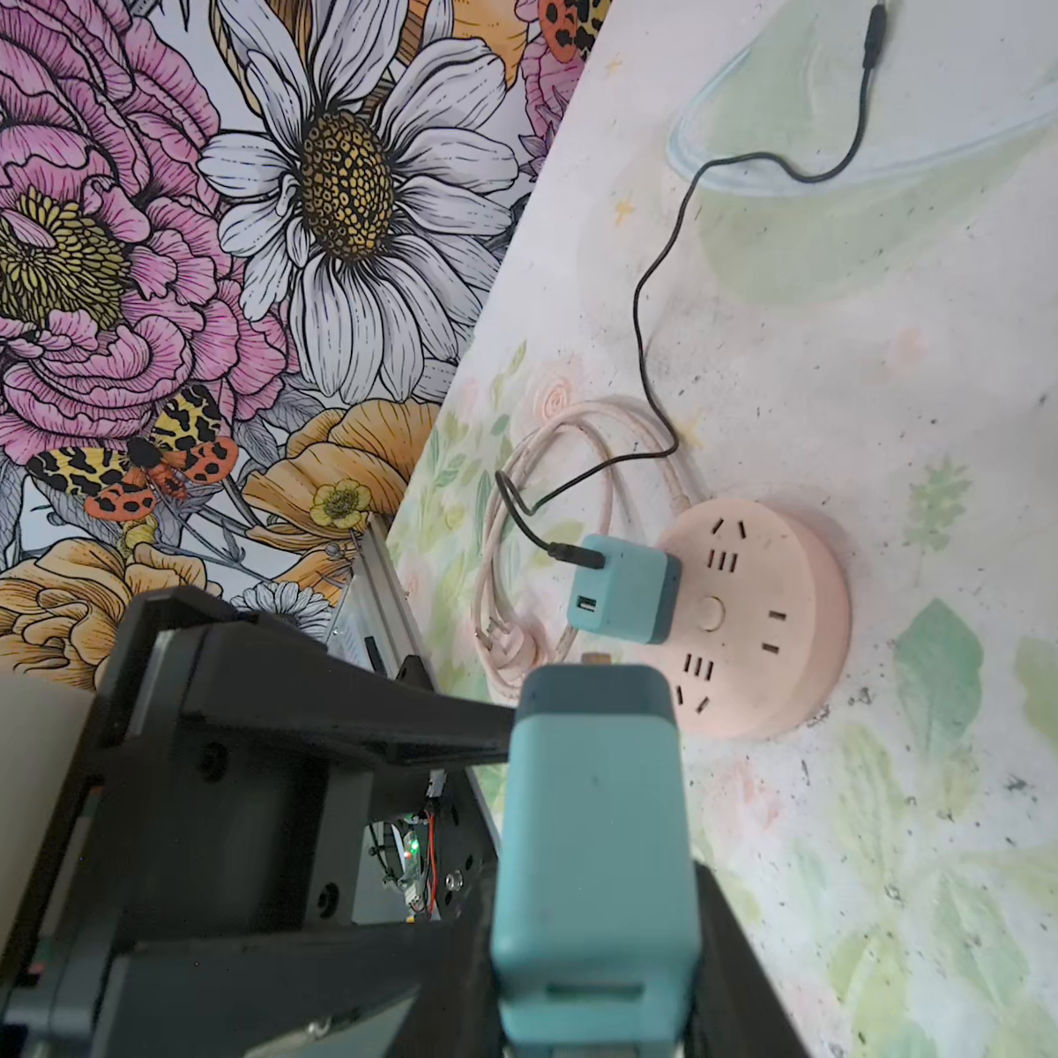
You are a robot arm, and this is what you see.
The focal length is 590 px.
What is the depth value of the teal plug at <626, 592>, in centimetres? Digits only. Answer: 25.8
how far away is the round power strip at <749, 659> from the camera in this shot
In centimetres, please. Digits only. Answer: 24.7
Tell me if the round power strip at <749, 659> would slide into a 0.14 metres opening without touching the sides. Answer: yes
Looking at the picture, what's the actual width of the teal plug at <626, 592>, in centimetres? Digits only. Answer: 4.9
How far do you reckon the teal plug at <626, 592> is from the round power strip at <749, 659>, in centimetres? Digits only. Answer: 5.8
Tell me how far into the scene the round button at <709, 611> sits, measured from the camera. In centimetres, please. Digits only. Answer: 26.6
